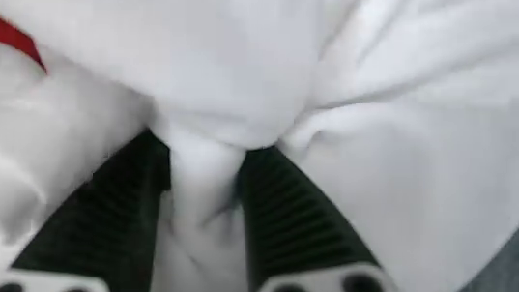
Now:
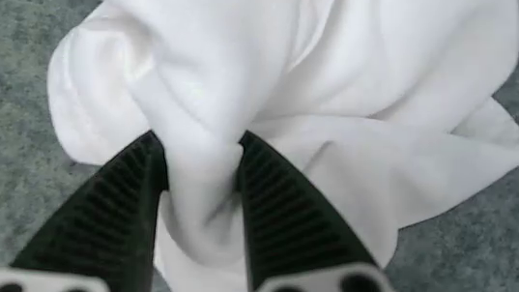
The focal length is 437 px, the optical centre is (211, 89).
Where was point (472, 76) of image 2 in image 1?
out of view
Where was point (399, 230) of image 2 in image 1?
out of view
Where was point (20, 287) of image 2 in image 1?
on the gripper
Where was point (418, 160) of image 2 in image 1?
out of view
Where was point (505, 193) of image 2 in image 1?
out of view
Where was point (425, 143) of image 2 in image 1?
out of view
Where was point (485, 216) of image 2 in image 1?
out of view
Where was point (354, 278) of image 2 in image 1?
on the gripper
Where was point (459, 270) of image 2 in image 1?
out of view
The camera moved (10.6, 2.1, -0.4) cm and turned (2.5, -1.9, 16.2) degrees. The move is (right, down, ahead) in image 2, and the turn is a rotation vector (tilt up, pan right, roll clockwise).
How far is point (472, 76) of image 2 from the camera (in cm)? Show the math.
In image 1: out of view, so can't triangulate
Depth by eye ~ 14.5 cm
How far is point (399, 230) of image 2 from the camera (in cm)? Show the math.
In image 1: out of view, so can't triangulate
Depth by eye ~ 16.2 cm
